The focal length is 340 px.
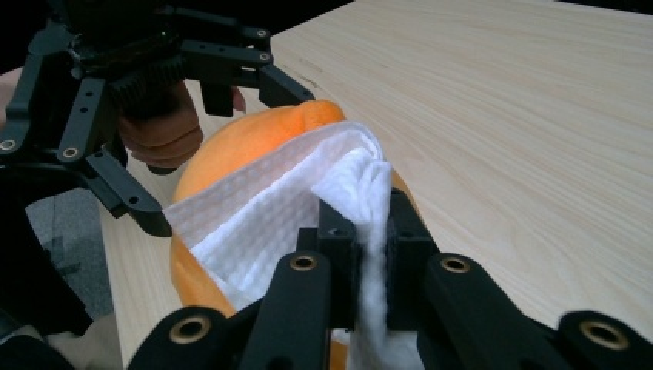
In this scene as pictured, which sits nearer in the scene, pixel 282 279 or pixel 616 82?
pixel 282 279

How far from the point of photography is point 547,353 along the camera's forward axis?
0.047 metres

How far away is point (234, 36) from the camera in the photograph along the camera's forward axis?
0.195m

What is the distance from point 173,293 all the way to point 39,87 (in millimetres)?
149

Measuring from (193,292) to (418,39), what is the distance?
42.0 centimetres

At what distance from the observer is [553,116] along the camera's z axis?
0.284m

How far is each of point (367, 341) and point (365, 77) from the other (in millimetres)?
352

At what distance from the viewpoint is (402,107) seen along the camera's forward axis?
33.6 centimetres

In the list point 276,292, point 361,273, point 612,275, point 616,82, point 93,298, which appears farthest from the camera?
point 93,298

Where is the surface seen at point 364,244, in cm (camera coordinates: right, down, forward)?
(1.0, 1.5, 8.7)

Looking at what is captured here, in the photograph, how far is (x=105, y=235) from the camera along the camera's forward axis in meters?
0.287

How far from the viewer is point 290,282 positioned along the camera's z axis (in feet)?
0.212

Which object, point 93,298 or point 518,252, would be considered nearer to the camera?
point 518,252

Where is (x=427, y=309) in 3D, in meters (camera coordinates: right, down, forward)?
(0.022, 0.026, 0.071)

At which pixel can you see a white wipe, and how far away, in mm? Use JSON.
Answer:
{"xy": [308, 201], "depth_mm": 111}

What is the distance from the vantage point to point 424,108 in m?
0.326

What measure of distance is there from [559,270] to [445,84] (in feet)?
0.727

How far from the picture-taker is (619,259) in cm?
19.0
